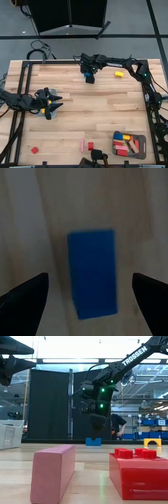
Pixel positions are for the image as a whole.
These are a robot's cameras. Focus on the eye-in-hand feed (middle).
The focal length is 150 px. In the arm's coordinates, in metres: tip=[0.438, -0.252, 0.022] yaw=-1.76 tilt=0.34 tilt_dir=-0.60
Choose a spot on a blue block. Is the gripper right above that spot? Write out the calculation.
Blue block: pixel (93, 273)
Spot straight below the gripper: (91, 278)
Offset right in the picture: about -0.002 m
Offset up in the picture: about 0.008 m
Picture right, in the arm's axes = (cos(yaw), sin(yaw)) = (cos(-1.76), sin(-1.76)) = (-0.188, -0.982)
Picture up, in the arm's axes = (-sin(yaw), cos(yaw)) = (0.982, -0.188)
Move = offset right * picture right + offset up * picture up = -0.002 * (-0.188, -0.982) + 0.008 * (0.982, -0.188) = (0.008, 0.000) m
Goal = tip + move = (0.438, -0.252) + (0.008, 0.000) = (0.446, -0.252) m
Distance to move = sqrt(0.008^2 + 0.000^2) = 0.008 m
Lined up (within 0.02 m)? 0.008 < 0.02, so yes
